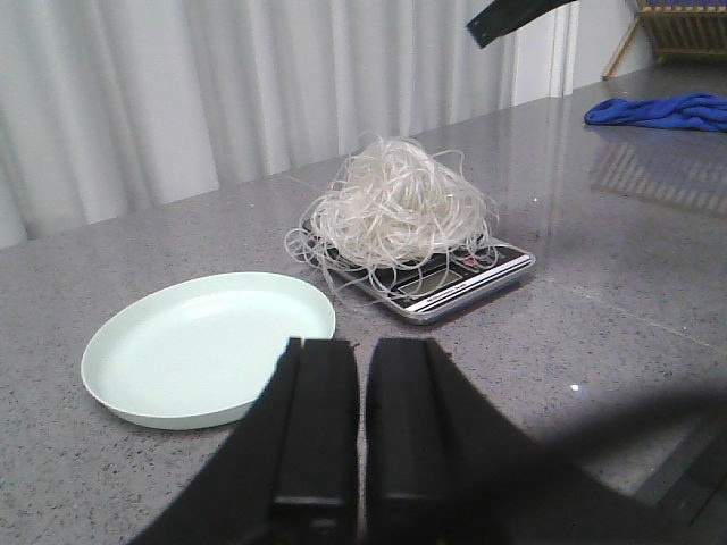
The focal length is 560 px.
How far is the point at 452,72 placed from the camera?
1.019 m

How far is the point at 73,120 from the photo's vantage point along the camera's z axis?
671mm

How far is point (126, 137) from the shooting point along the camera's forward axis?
751 millimetres

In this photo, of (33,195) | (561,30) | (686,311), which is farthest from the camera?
(561,30)

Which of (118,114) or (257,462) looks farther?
(118,114)

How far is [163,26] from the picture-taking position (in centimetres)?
70.8

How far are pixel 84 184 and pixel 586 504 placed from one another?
75.2cm

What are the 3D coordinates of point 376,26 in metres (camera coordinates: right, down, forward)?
(0.019, -0.357, 0.906)

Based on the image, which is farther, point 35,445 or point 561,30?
point 561,30

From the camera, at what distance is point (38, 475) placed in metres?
0.336

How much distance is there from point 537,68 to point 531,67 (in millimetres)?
20

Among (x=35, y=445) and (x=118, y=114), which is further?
(x=118, y=114)

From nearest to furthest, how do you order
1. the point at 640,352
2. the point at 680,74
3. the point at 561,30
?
the point at 640,352, the point at 561,30, the point at 680,74

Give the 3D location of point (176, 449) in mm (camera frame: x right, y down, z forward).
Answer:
(-116, 124, 345)

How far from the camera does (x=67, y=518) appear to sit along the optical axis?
30.6 centimetres

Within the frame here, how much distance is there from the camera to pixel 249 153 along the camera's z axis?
855 millimetres

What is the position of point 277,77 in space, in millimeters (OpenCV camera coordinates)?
(-128, -250, 825)

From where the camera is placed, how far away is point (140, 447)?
0.349m

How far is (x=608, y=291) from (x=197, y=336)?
0.344m

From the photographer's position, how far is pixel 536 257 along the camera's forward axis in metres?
0.536

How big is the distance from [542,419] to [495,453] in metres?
0.297

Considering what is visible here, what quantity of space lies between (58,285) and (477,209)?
1.384 feet
